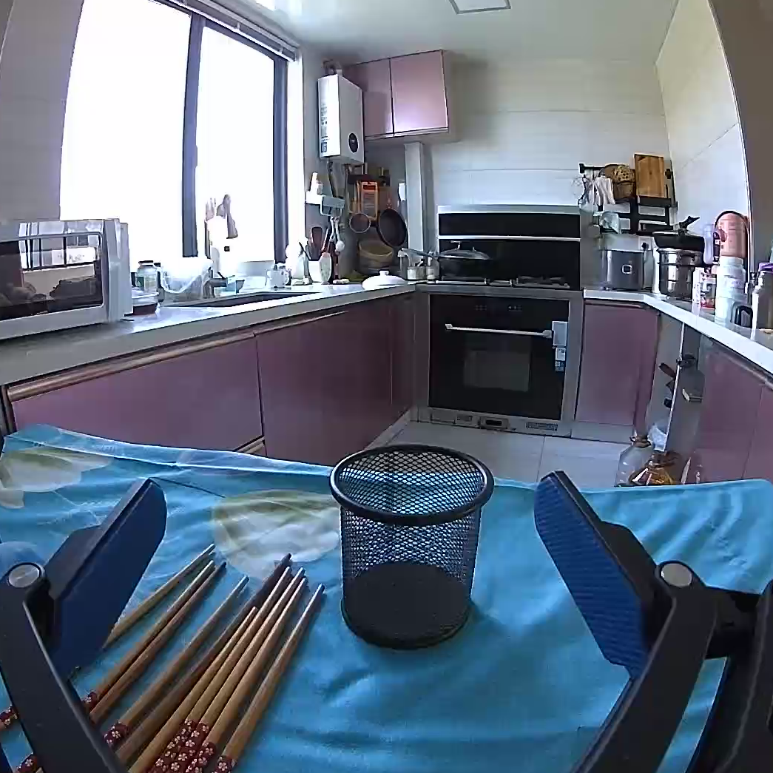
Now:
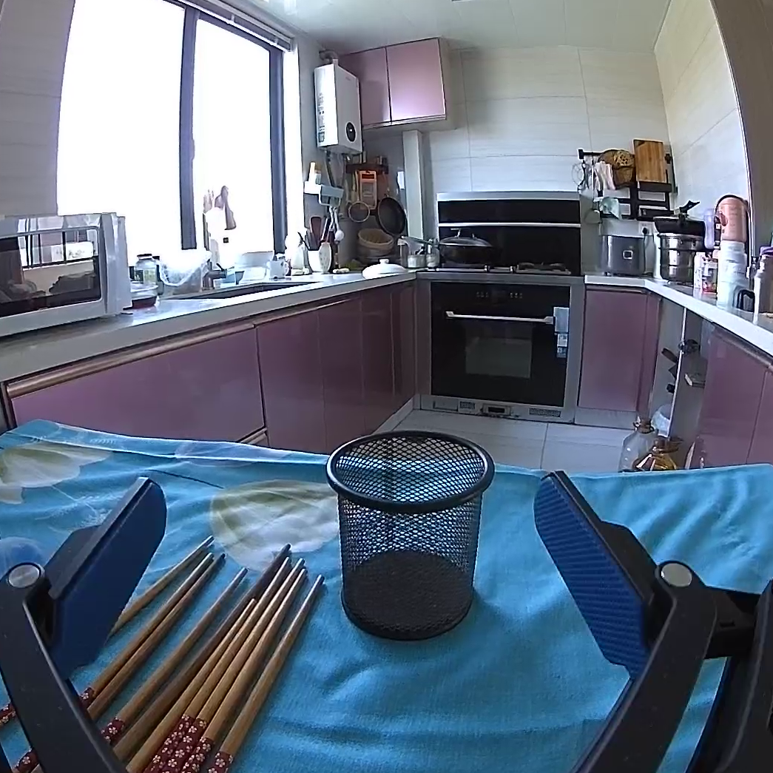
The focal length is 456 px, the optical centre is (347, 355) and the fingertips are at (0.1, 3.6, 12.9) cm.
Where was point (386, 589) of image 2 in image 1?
[385, 599]
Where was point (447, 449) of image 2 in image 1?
[448, 463]
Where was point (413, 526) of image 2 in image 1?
[413, 537]
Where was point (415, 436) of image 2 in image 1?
[416, 449]
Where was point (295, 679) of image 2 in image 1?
[296, 686]
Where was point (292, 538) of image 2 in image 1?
[293, 548]
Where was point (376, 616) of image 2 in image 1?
[375, 625]
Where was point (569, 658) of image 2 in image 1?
[564, 667]
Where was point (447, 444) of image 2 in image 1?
[448, 458]
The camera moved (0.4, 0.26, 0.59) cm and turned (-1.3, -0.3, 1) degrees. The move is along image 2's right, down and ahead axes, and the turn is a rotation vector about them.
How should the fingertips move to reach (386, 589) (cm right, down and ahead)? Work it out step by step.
Same point in image 1: (385, 599)
Lens distortion: too large to triangulate
Depth by eye ~ 22.2 cm
Right of the camera ~ 2.1 cm
Down from the camera ~ 12.6 cm
Offset = (right, down, depth) - fingertips = (2.1, 12.6, 22.2) - (0.1, 3.6, 12.9) = (2.0, 9.0, 9.3) cm
Between the fingers? no
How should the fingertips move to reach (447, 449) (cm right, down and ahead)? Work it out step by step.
Same point in image 1: (448, 463)
Lens distortion: small
Without the rotation = (448, 463) rotated by (1.3, 0.3, -1) degrees = (452, 450)
Shift in x = 452 - 447 = 5 px, too small to triangulate
Depth by eye ~ 26.2 cm
Right of the camera ~ 6.0 cm
Down from the camera ~ 5.6 cm
Offset = (right, down, depth) - fingertips = (6.0, 5.6, 26.2) - (0.1, 3.6, 12.9) = (5.9, 2.0, 13.3) cm
Between the fingers? no
